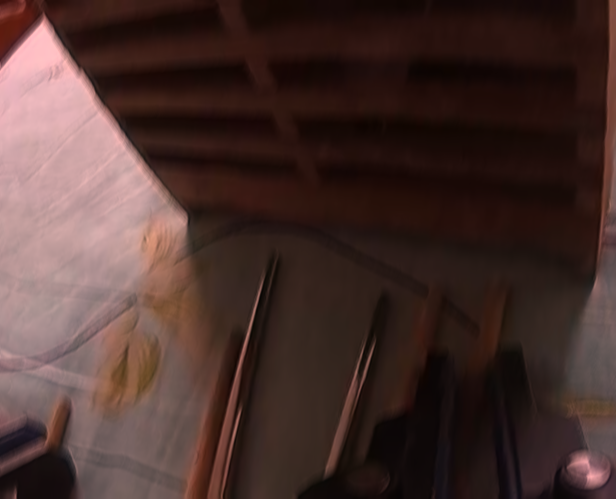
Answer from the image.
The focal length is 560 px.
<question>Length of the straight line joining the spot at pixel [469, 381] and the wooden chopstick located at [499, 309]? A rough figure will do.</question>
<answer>2cm.</answer>
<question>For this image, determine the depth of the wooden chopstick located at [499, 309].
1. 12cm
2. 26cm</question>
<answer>1. 12cm</answer>
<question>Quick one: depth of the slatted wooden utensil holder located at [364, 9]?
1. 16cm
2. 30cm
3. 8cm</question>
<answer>3. 8cm</answer>
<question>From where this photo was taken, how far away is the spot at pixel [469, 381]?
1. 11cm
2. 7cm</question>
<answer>1. 11cm</answer>
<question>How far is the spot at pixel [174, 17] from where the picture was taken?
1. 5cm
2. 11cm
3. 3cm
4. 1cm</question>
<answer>2. 11cm</answer>
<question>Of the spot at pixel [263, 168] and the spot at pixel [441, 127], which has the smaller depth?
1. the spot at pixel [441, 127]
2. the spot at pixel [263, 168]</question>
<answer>1. the spot at pixel [441, 127]</answer>
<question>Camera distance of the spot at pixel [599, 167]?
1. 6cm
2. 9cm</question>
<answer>2. 9cm</answer>
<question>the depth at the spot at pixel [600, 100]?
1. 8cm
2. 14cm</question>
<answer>1. 8cm</answer>
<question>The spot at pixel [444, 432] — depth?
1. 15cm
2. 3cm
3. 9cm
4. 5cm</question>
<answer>3. 9cm</answer>
